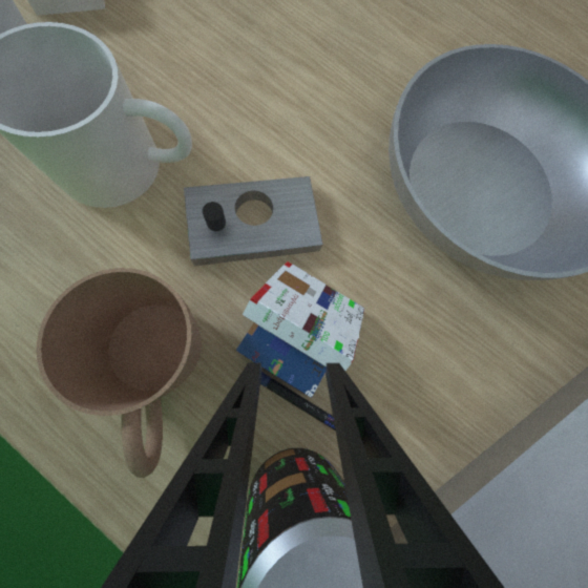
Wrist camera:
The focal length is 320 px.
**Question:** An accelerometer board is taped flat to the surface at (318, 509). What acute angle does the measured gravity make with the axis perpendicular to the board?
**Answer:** 90 degrees

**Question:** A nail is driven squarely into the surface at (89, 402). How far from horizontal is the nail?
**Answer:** 3 degrees

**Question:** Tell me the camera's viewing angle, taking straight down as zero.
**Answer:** 15 degrees

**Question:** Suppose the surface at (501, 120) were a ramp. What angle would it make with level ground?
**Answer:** 37 degrees

